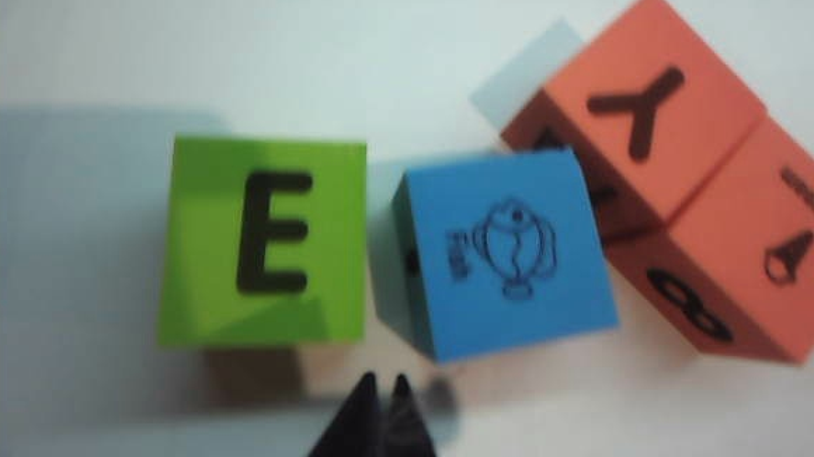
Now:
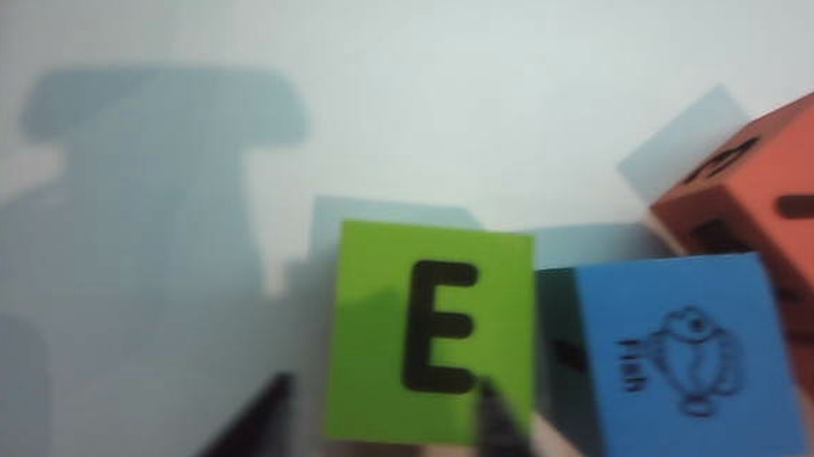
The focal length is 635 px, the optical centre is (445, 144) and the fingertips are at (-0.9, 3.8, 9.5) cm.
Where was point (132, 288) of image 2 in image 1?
out of view
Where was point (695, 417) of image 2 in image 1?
[515, 300]
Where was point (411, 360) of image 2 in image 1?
[245, 266]
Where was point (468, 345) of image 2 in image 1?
[302, 250]
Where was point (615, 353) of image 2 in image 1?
[442, 246]
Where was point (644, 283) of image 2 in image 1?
[470, 181]
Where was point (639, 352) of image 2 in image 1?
[464, 244]
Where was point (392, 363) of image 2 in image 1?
[227, 271]
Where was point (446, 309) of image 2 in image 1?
[282, 217]
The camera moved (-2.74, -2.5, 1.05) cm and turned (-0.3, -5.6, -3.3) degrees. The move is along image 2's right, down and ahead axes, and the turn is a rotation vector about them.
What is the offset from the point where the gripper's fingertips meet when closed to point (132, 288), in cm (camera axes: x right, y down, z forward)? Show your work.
In image 1: out of view, so can't triangulate
Depth by eye ≈ 20.0 cm
Right of the camera = (x - centre x) × depth / focal length = (132 - 445) × 20.0 / 635 = -9.9 cm
Down from the camera = (y - centre y) × depth / focal length = (288 - 144) × 20.0 / 635 = 4.5 cm
From the fingertips = (right, down, depth) - fingertips = (-9.9, 4.5, 20.0) - (-0.9, 3.8, 9.5) = (-9.0, 0.7, 10.5) cm
Between the fingers? no
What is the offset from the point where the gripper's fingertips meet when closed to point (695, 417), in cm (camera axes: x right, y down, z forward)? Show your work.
In image 1: (515, 300)
Lens distortion: small
Without the rotation = (515, 300) rotated by (0.3, 5.6, 3.3) degrees = (569, 304)
Shift in x = 569 - 695 = -126 px
Pixels from centre = 569 - 445 = 124 px
Depth = (focal length × move right - pixels from centre × move ahead) / shift = (635 × (-2.74) - 124 × 1.05) / (-126) = (-1739.9 - 130.2) / (-126) = -1870.1 / (-126) = 14.8 cm
Right of the camera = (x - centre x) × depth / focal length = (695 - 445) × 14.8 / 635 = 5.8 cm
Down from the camera = (y - centre y) × depth / focal length = (417 - 144) × 14.8 / 635 = 6.4 cm
From the fingertips = (right, down, depth) - fingertips = (5.8, 6.4, 14.8) - (-0.9, 3.8, 9.5) = (6.7, 2.6, 5.3) cm
Between the fingers? no
